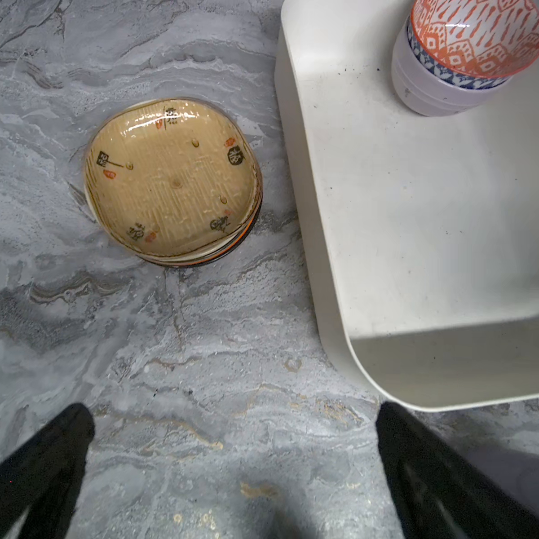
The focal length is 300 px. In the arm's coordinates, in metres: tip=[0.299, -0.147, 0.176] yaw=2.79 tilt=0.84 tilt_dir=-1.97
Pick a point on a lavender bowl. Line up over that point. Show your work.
Lavender bowl: at (431, 93)
Where the gripper would land: (222, 398)
Gap right in the image ≈ 0.201 m
Gap up in the image ≈ 0.254 m
Image right, in the arm's axes = (cos(yaw), sin(yaw)) = (cos(2.79), sin(2.79)) = (-0.939, 0.344)
Image up, in the arm's axes = (-sin(yaw), cos(yaw)) = (-0.344, -0.939)
Move = gap right * image right + gap up * image up = 0.201 * (-0.939, 0.344) + 0.254 * (-0.344, -0.939) = (-0.276, -0.169) m
New position = tip + move = (0.299, -0.147) + (-0.276, -0.169) = (0.023, -0.316) m
Length of the move = sqrt((-0.276)^2 + (-0.169)^2) = 0.324 m
Lined up already (within 0.02 m)? 0.324 >= 0.02, so no
